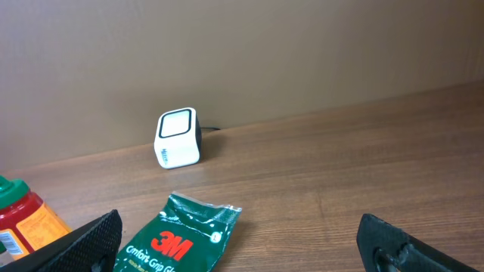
If the photo were read like a map with north at the top, which of the barcode at (x=16, y=250) or the green plastic lid at (x=13, y=188) would be further south?
1) the barcode
2) the green plastic lid
1
In a top-to-bottom list of what's in the photo, would the barcode at (x=16, y=250) be placed ahead of the green plastic lid at (x=13, y=188)?
1) no
2) yes
1
If the camera rolled a half turn around its lens axis, which side of the image would the green plastic lid at (x=13, y=188) be on, right or left?
1) left
2) right
2
